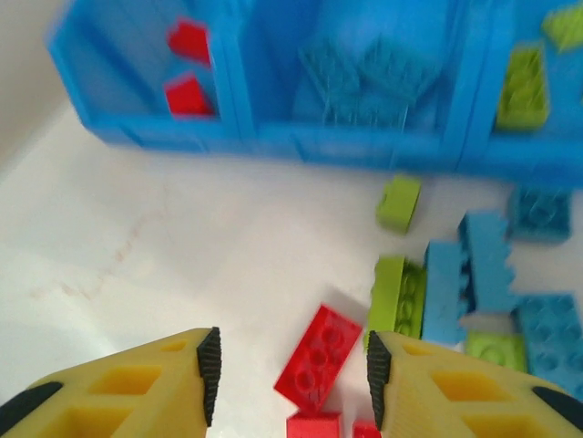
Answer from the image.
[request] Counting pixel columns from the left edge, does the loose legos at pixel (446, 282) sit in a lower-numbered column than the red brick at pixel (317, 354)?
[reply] no
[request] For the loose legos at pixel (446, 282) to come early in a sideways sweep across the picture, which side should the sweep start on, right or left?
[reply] right
